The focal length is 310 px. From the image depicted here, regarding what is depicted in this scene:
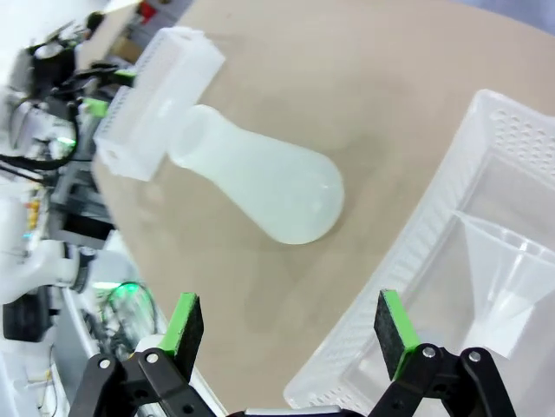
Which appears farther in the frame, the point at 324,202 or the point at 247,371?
the point at 247,371

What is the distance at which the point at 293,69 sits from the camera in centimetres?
40.9

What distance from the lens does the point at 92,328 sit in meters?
0.780

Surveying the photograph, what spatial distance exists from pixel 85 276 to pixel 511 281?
2.663 ft

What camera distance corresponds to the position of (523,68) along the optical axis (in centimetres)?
23.6

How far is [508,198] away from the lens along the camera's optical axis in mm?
229

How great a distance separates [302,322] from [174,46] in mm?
614

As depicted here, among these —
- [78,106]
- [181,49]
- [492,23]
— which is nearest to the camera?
[492,23]

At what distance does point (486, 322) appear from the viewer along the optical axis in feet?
0.705

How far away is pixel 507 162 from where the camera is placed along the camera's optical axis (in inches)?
9.26

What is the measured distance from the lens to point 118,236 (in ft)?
2.725

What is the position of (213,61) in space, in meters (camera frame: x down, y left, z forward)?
(-0.264, 0.115, 0.495)

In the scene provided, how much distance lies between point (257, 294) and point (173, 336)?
25.3cm

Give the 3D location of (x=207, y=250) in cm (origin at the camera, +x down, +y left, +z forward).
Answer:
(5.0, 9.7, 41.3)

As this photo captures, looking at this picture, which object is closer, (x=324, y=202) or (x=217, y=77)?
(x=324, y=202)

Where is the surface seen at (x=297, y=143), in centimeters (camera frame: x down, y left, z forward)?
(-8.4, -2.2, 37.3)

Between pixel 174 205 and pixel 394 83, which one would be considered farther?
pixel 174 205

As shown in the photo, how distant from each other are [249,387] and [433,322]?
21.7 cm

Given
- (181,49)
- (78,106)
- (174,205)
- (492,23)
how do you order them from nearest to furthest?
(492,23), (78,106), (174,205), (181,49)

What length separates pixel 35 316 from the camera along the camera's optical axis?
188.0 centimetres

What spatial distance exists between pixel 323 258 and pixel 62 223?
2369 mm

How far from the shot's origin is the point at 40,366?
169.3 centimetres

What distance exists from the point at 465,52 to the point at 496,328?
28.7cm
